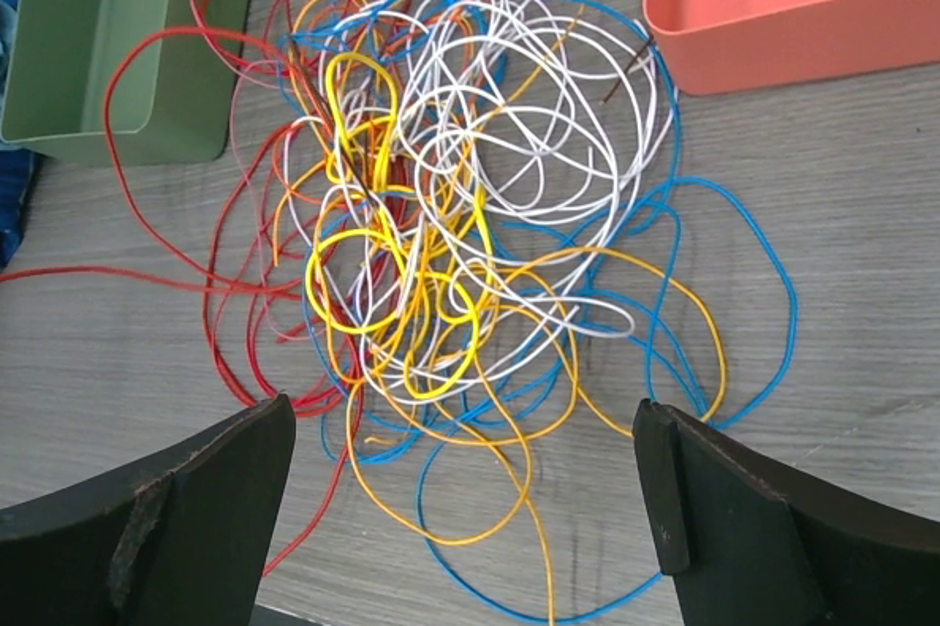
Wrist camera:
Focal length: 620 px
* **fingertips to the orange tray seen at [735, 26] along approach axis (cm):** 15
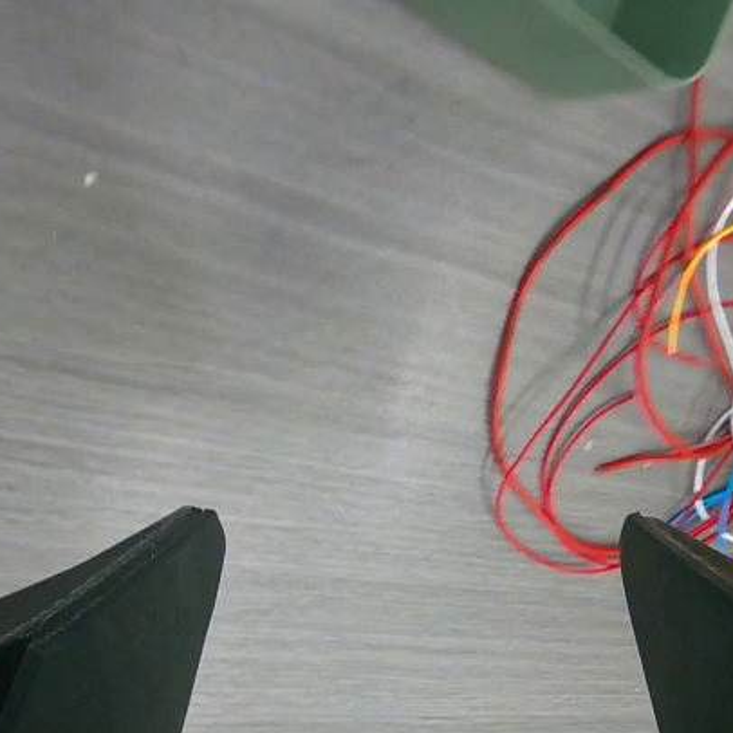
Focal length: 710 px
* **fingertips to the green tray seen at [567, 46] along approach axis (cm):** 12
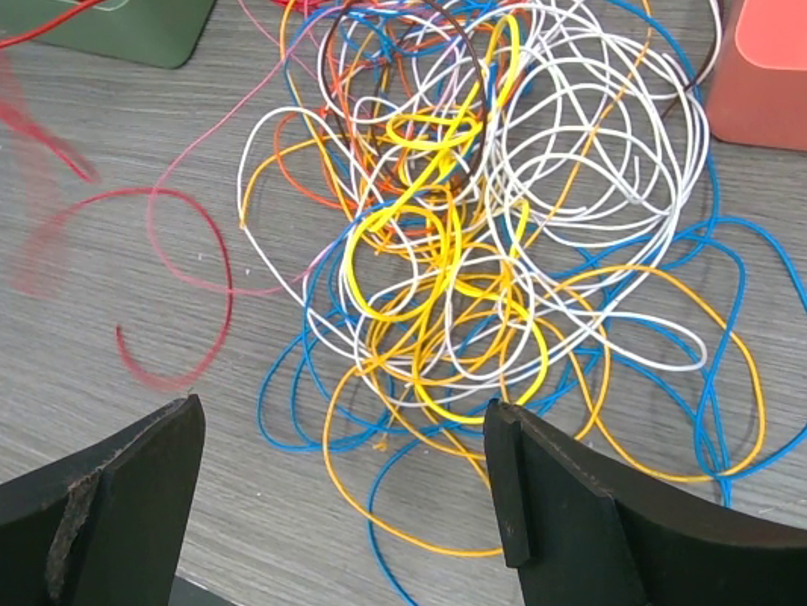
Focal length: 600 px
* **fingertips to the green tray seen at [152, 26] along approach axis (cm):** 29
